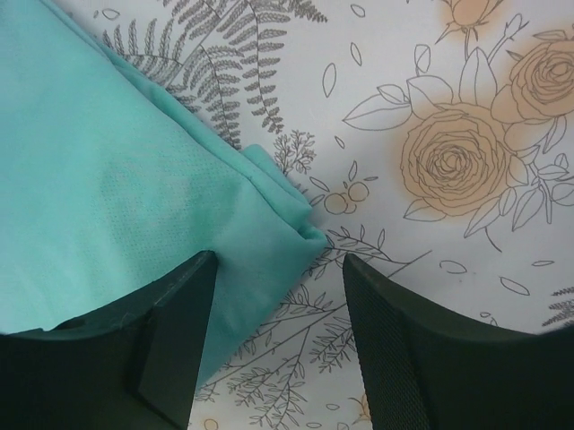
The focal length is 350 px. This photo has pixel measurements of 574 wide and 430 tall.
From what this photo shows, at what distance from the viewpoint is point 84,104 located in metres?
0.13

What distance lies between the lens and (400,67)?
0.13m

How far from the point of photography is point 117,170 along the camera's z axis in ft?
0.43

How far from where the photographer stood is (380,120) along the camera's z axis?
0.447 feet

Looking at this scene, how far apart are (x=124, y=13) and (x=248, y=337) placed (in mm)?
156

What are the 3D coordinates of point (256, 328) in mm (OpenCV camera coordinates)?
(-11, 48, 155)

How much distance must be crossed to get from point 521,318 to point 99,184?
17.6 cm

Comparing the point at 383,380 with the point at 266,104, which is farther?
the point at 266,104

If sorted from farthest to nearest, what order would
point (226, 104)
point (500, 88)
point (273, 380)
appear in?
point (273, 380)
point (226, 104)
point (500, 88)

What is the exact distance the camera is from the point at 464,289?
14.4 centimetres

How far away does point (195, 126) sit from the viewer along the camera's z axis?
14.0 cm

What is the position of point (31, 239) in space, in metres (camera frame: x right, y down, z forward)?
(-0.105, 0.009, 0.147)

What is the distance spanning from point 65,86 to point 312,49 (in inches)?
3.74

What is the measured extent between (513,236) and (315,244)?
0.253 ft

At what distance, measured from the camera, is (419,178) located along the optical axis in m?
0.14

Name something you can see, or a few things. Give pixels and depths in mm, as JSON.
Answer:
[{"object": "shirt", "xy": [108, 179], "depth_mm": 132}]

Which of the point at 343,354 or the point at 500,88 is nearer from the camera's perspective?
the point at 500,88

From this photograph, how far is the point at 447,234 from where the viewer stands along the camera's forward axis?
14.1 cm
